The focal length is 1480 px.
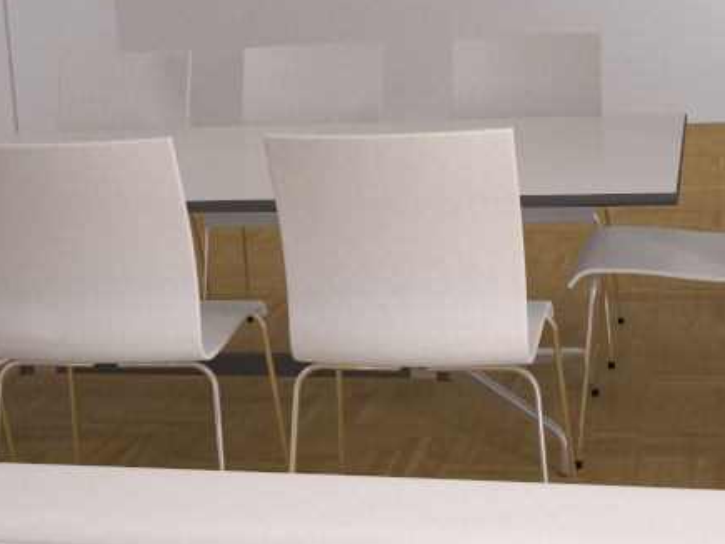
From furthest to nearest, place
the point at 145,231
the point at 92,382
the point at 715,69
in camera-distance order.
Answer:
1. the point at 715,69
2. the point at 92,382
3. the point at 145,231

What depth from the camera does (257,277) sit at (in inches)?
223

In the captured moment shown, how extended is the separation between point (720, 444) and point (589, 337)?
1.51 feet

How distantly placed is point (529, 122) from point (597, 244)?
59 cm

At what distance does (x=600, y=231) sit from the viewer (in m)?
3.89

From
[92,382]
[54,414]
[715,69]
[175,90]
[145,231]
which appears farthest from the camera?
[715,69]

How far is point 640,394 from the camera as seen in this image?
4073mm

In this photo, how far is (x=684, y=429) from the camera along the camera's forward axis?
3789mm

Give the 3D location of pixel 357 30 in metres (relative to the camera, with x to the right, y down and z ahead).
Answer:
(-0.03, -1.52, 9.23)

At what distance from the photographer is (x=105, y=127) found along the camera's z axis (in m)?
4.99

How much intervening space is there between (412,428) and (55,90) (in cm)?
537

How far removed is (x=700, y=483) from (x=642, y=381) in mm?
759

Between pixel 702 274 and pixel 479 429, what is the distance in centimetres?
76

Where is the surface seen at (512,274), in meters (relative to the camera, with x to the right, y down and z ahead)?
(0.28, 0.00, 2.82)

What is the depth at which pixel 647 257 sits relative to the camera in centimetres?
357

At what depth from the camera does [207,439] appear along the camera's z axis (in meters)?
3.93

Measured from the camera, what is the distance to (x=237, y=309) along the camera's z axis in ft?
10.9

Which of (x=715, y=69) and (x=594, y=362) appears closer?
(x=594, y=362)

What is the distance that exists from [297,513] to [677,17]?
8022 millimetres

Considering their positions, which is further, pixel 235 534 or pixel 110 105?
pixel 110 105

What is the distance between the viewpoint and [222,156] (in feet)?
12.9

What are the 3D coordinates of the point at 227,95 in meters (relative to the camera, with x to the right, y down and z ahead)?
(-0.88, -1.14, 9.52)

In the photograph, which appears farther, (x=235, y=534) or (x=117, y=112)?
(x=117, y=112)
